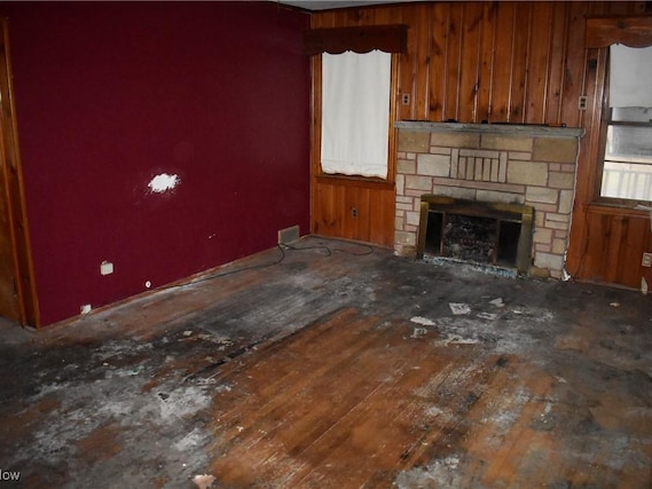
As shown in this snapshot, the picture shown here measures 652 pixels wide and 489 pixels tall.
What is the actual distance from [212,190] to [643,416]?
3.70 m

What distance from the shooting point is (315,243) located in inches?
249

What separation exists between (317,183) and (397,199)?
1.02 m

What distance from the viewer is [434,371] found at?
3.45 metres

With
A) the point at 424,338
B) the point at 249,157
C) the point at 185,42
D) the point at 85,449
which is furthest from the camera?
the point at 249,157

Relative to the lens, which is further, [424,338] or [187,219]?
[187,219]

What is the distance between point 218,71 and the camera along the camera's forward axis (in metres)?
5.01

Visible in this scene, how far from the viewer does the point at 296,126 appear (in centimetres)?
613

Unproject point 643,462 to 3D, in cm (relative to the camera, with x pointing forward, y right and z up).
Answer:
(262, 143, -98)

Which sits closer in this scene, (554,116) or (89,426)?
(89,426)

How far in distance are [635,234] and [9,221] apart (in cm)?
476

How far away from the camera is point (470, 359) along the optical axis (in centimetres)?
361

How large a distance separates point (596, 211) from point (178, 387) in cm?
375

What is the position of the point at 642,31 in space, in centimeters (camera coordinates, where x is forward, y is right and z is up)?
(446, 243, 164)

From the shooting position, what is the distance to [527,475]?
8.29 ft

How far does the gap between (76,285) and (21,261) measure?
0.42 metres

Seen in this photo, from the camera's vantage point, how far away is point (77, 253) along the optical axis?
414 cm

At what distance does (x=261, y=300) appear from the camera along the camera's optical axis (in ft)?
15.1

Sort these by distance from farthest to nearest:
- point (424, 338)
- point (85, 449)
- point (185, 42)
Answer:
point (185, 42) > point (424, 338) > point (85, 449)

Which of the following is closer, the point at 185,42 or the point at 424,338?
the point at 424,338

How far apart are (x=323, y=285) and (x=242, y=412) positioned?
2.07m

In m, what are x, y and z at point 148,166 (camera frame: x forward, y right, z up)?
(4.54, -1.39, 0.61)

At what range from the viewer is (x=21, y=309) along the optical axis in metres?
3.98
